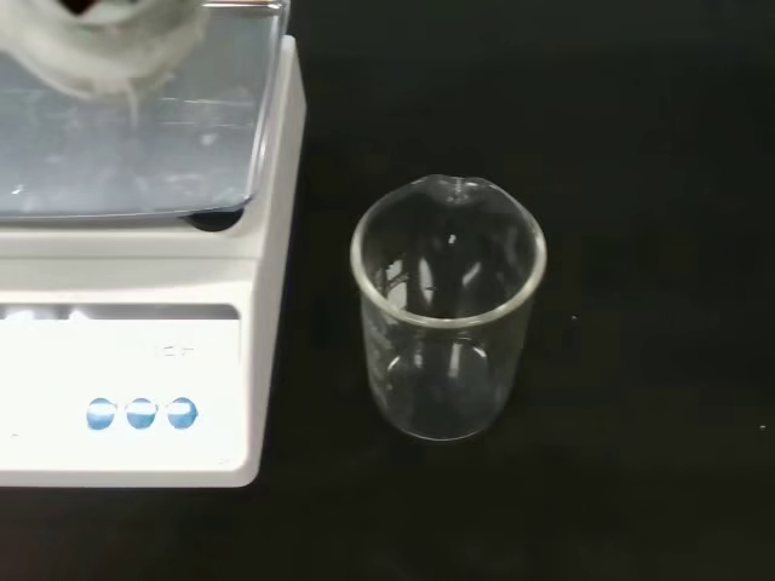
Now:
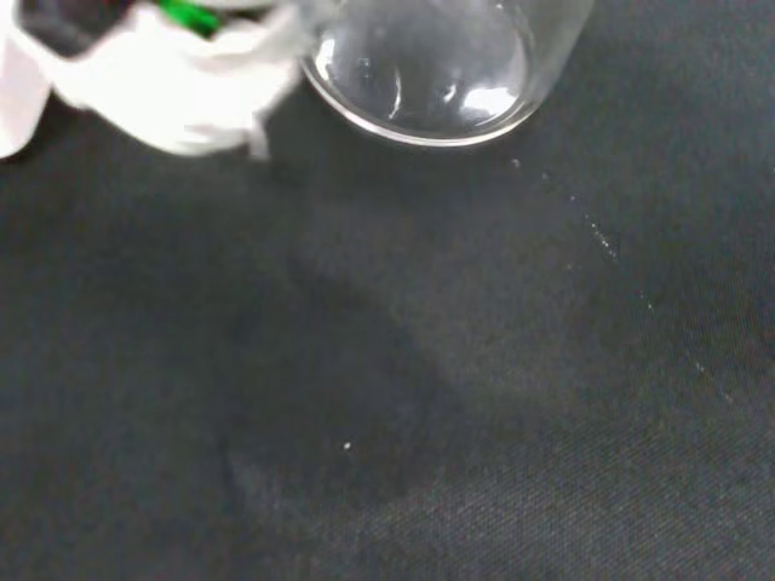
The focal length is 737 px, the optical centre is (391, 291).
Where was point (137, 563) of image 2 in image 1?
out of view
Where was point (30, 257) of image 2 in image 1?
[269, 533]
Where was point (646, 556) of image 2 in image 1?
out of view
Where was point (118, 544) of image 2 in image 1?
out of view
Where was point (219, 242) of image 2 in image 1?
[352, 513]
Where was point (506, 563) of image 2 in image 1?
out of view
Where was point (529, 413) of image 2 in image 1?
out of view
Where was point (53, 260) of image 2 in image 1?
[279, 533]
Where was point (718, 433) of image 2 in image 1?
out of view
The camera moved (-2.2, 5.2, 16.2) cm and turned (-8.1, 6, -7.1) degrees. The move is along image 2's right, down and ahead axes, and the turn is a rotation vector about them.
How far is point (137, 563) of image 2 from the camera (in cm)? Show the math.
Same point in image 1: out of view, so can't triangulate
Estimated depth ~ 11.7 cm
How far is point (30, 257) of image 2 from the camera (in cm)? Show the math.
Same point in image 1: (269, 533)
Lens distortion: small
With the camera's turn undone = (269, 533) rotated by (8.1, -6, 7.1) degrees = (171, 405)
Disparity in y = 405 - 257 = 148 px
Pixels from centre = 405 - 291 = 114 px
Depth = (focal length * move down - pixels from centre * move ahead) / disparity = (737 * 5.2 - 114 * 16.2) / 148 = (3832.4 - 1846.8) / 148 = 1985.6 / 148 = 13.4 cm
